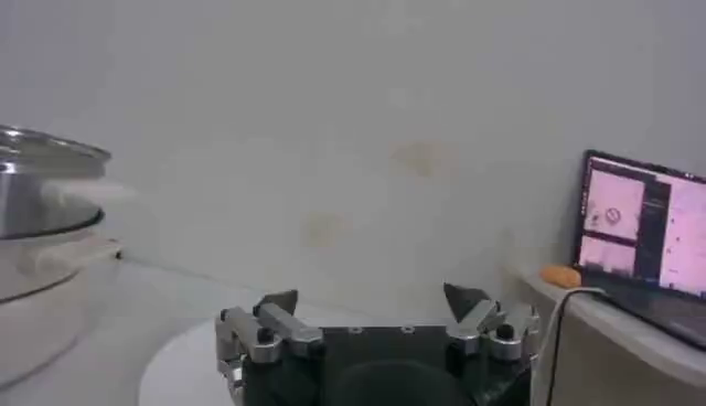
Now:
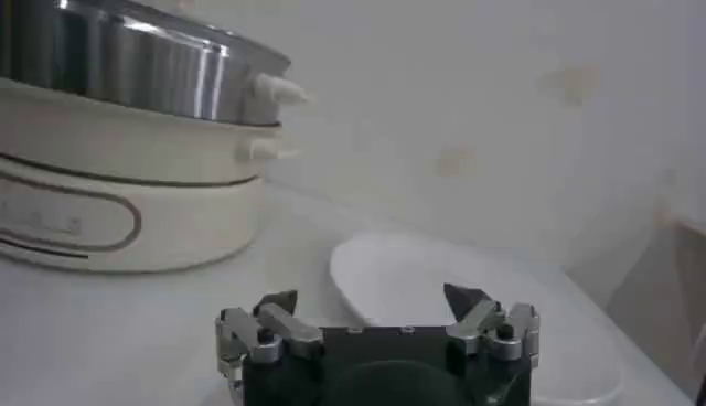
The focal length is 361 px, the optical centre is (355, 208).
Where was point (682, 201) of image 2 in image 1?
[516, 256]
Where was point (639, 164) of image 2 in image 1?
[479, 226]
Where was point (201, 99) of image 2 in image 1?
out of view
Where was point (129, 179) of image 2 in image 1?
out of view
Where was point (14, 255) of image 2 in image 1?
out of view
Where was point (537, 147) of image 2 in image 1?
[393, 214]
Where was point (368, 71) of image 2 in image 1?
[229, 146]
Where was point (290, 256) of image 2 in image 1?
[114, 359]
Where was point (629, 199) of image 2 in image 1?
[475, 257]
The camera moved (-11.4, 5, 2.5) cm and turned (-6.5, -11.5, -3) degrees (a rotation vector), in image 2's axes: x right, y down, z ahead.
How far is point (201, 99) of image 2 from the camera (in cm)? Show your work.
In image 1: out of view, so can't triangulate
Depth ≈ 29.4 cm
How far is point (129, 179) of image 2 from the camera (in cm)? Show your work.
In image 1: out of view, so can't triangulate
Depth ≈ 29.2 cm
